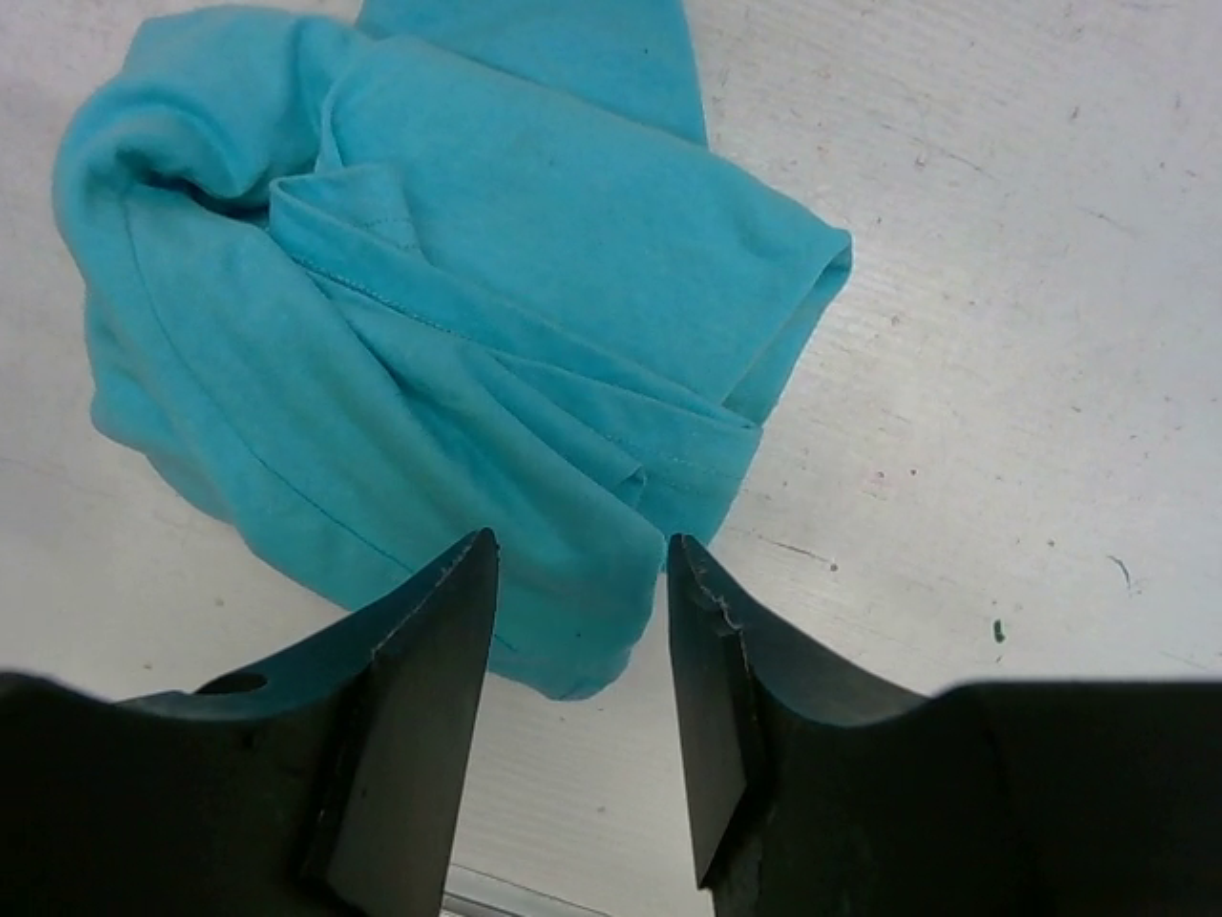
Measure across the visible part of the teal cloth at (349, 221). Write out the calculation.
Real span ≈ 17.1 cm
Endpoints: (99, 92), (759, 432)
Apparent span = √((759 − 99)² + (432 − 92)²) = 742 px
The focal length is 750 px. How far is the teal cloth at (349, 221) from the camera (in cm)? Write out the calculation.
Depth = focal length × real span / apparent span = 750 × 17.1 / 742 = 17.3 cm
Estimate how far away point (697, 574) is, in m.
0.121
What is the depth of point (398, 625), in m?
0.096
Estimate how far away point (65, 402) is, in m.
0.251
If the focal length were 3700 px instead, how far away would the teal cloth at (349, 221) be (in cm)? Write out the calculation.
Depth = focal length × real span / apparent span = 3700 × 17.1 / 742 = 85.3 cm
